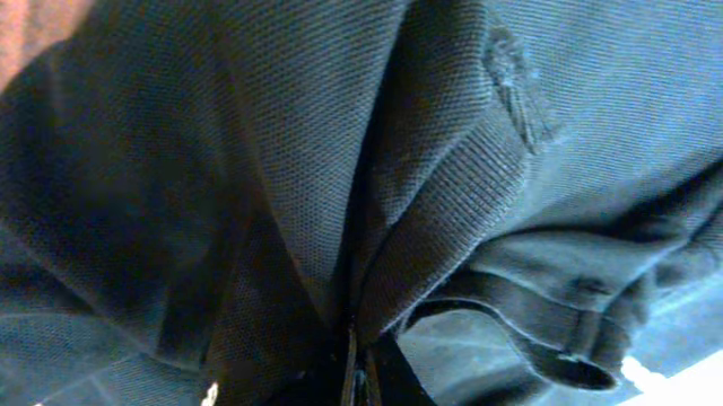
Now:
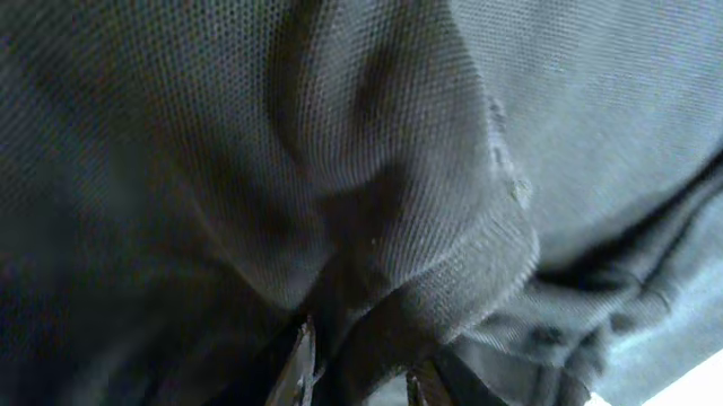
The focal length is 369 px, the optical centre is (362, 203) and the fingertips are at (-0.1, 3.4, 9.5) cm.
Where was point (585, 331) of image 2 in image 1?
[628, 281]
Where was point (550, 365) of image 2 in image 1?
[591, 312]
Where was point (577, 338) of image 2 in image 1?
[620, 288]
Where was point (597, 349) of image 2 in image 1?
[638, 297]
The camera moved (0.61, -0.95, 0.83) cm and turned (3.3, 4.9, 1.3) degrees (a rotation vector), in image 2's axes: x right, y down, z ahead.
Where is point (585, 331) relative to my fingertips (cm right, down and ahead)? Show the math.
In image 1: (628, 281)
Lens distortion: small
Without the rotation = (628, 281) rotated by (-3.3, -4.9, -1.3) degrees = (588, 293)
Shift in y = 293 - 331 = -38 px
Pixels from centre = 293 - 203 = 90 px
Depth = (focal length * move down - pixels from centre * move ahead) / shift = (369 * (-0.95) - 90 * 0.83) / (-38) = (-350.55 - 74.7) / (-38) = -425.25 / (-38) = 11.2 cm
Right of the camera = (x - centre x) * depth / focal length = (585 - 362) * 11.2 / 369 = 6.8 cm
Down from the camera = (y - centre y) * depth / focal length = (331 - 203) * 11.2 / 369 = 3.9 cm
From the fingertips = (right, down, depth) - fingertips = (6.8, 3.9, 11.2) - (-0.1, 3.4, 9.5) = (6.9, 0.5, 1.7) cm
Between the fingers? no
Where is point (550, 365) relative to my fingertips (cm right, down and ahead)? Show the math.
In image 1: (591, 312)
Lens distortion: small
Without the rotation = (591, 312) rotated by (-3.3, -4.9, -1.3) degrees = (556, 325)
Shift in y = 325 - 365 = -40 px
Pixels from centre = 325 - 203 = 122 px
Depth = (focal length * move down - pixels from centre * move ahead) / shift = (369 * (-0.95) - 122 * 0.83) / (-40) = (-350.55 - 101.26) / (-40) = -451.81 / (-40) = 11.3 cm
Right of the camera = (x - centre x) * depth / focal length = (550 - 362) * 11.3 / 369 = 5.8 cm
Down from the camera = (y - centre y) * depth / focal length = (365 - 203) * 11.3 / 369 = 5.0 cm
From the fingertips = (right, down, depth) - fingertips = (5.8, 5.0, 11.3) - (-0.1, 3.4, 9.5) = (5.9, 1.6, 1.8) cm
Between the fingers? no
